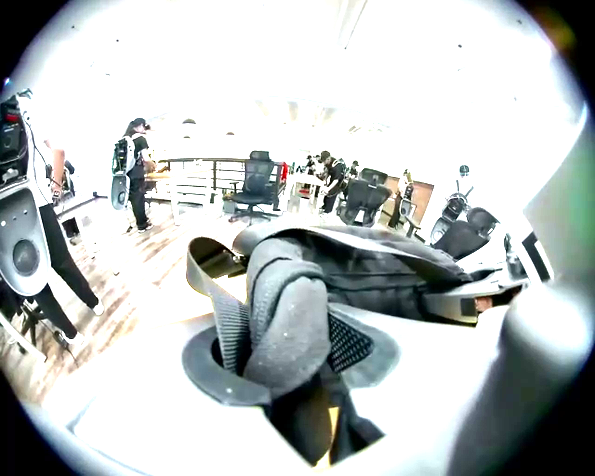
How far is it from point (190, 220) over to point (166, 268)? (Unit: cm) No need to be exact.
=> 120
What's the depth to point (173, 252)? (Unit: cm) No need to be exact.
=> 130
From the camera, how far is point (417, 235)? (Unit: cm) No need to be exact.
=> 309
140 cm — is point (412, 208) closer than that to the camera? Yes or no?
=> no
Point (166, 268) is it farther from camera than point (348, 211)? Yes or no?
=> no
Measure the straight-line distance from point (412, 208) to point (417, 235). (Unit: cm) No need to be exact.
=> 87
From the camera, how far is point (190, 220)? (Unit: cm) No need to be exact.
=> 202
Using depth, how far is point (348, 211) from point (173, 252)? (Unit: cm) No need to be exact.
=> 226
